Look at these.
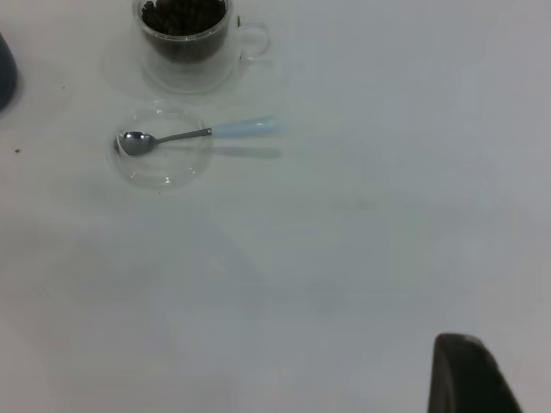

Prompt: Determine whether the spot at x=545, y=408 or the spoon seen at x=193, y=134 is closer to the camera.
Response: The spot at x=545, y=408

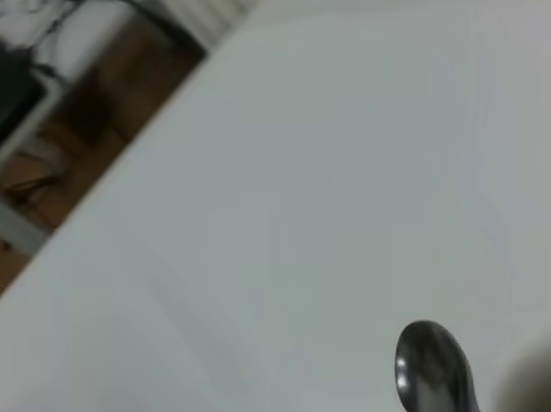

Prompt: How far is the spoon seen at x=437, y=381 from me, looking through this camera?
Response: 20.1 cm

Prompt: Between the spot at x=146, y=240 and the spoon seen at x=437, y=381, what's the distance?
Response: 59.8 cm

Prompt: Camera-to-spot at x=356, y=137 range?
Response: 67.8 cm

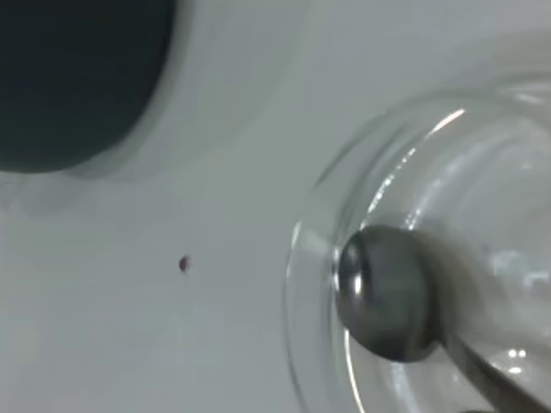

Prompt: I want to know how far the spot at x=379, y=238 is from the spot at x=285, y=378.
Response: 4.6 cm

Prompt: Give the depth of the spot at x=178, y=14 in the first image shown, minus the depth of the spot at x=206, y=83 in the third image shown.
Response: 31.4 cm

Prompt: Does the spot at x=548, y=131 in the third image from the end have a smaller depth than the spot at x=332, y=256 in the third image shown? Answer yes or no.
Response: No

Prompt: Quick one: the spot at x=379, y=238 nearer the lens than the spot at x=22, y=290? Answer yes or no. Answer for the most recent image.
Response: Yes

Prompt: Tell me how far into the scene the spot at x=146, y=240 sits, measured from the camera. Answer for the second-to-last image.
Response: 78.0 cm

